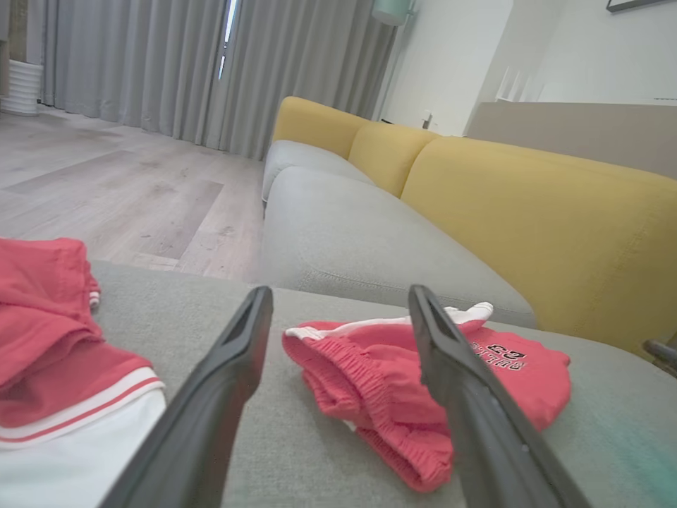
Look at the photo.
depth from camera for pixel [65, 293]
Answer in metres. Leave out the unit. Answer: 0.228
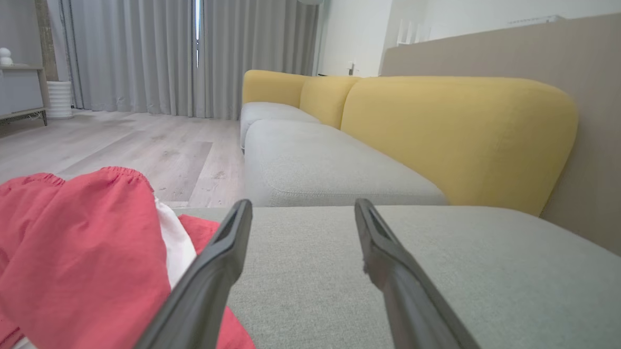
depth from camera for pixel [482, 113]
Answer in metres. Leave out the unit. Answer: 0.741
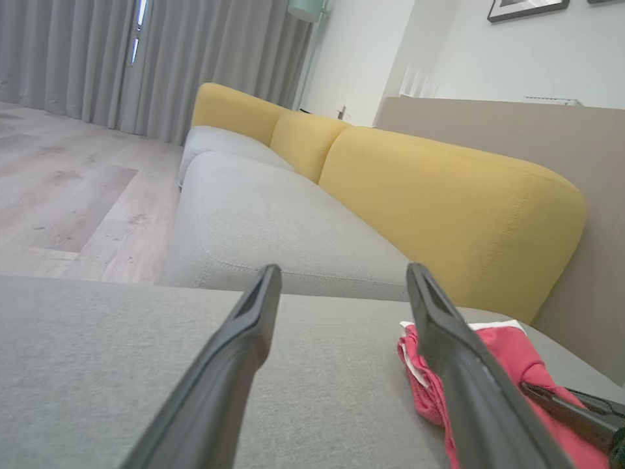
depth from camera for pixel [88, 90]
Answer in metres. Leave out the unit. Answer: 2.919
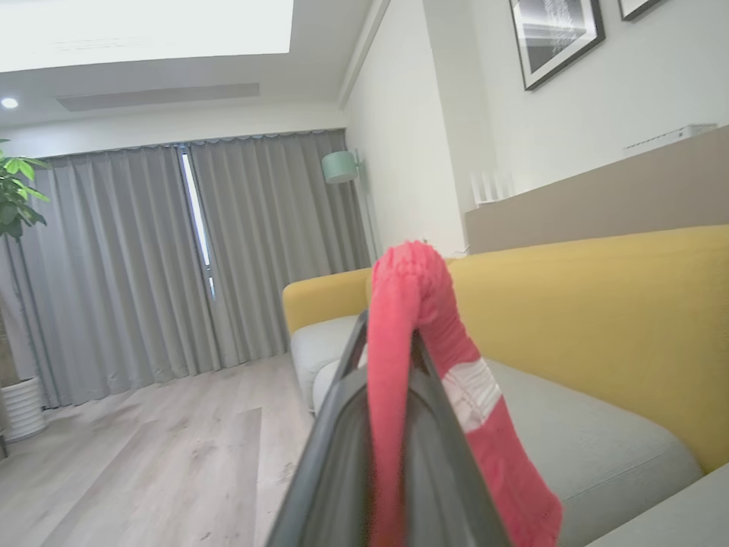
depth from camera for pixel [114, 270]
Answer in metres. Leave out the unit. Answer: 3.177
